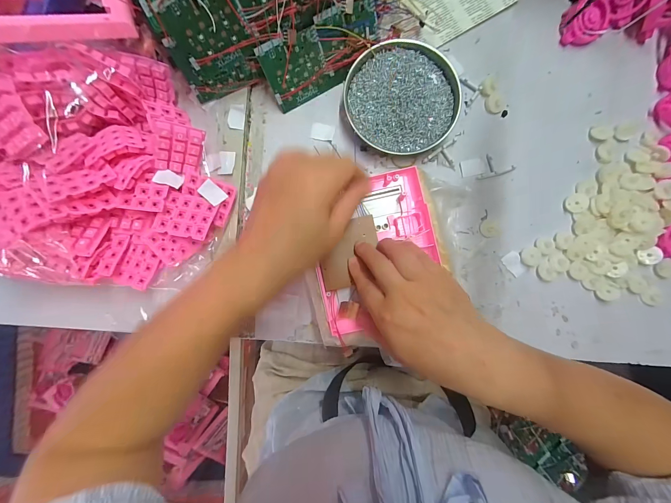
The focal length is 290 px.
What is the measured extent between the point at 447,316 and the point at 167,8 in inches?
14.49

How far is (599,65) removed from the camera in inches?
14.24

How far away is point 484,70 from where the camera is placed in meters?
0.36

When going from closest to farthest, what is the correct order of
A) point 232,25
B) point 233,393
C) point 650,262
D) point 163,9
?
point 163,9 → point 232,25 → point 650,262 → point 233,393

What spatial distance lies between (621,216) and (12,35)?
660mm

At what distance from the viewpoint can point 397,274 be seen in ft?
0.83

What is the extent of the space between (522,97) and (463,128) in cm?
8.8

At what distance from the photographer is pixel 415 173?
313mm

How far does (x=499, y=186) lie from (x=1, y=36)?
0.53 meters

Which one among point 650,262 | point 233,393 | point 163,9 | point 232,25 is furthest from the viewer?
point 233,393

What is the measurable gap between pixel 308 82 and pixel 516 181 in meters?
0.29

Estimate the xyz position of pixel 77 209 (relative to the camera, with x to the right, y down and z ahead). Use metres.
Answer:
(-0.258, -0.042, 0.285)

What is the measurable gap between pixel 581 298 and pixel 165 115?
541 millimetres

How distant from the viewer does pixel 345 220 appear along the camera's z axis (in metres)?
0.23

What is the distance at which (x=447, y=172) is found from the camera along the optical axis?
1.172 ft

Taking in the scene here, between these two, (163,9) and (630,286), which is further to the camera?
(630,286)

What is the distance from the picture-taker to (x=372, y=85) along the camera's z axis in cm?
34.8

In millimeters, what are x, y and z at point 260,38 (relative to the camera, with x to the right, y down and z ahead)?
(-79, -227, 304)

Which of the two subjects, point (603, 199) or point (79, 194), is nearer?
point (79, 194)

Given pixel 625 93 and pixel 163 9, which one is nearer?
pixel 163 9

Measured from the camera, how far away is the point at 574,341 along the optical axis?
0.35 metres

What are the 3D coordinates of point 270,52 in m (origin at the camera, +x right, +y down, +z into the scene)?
(-0.071, -0.218, 0.313)

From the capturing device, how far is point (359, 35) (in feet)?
1.09
